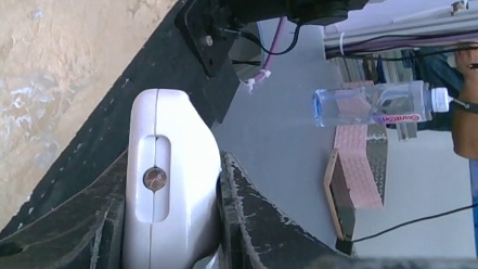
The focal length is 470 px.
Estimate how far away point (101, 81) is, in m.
0.312
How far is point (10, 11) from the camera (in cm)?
25.4
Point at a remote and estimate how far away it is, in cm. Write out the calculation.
Location: (172, 131)
Edges: (124, 195), (216, 200)
Size in the image = √((216 − 124)² + (200 − 195)²) = 92 px
Physical size ≈ 2.0 cm
Depth = focal length × physical size ÷ size in the image = 470 × 2.0 ÷ 92 = 10.2 cm
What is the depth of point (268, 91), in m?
0.558
